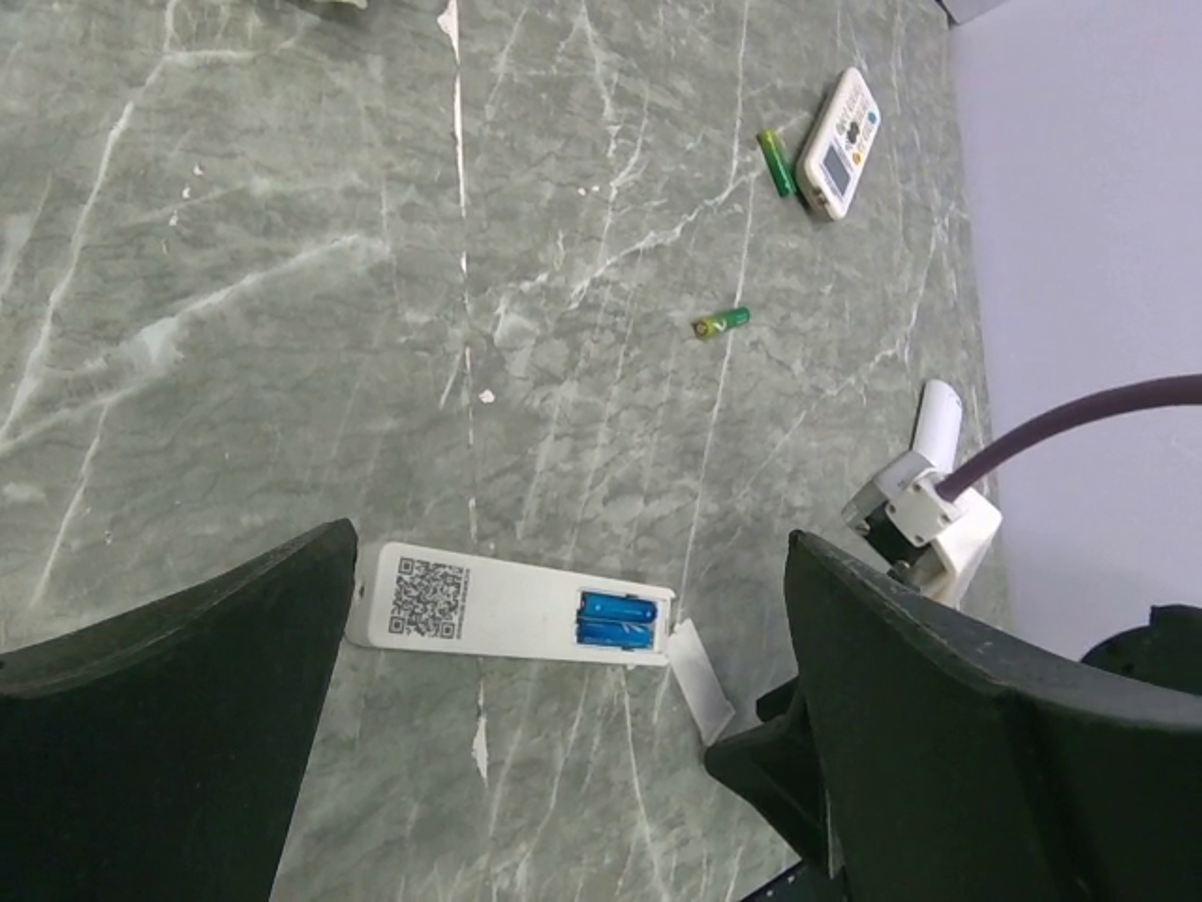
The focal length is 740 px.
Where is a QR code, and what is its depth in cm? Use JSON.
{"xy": [432, 590], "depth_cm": 25.5}
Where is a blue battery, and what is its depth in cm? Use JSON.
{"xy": [598, 606], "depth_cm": 30.9}
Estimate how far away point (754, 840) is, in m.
0.39
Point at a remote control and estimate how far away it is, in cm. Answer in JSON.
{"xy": [832, 160], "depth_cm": 49.3}
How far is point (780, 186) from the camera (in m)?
0.48
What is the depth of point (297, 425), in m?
0.25
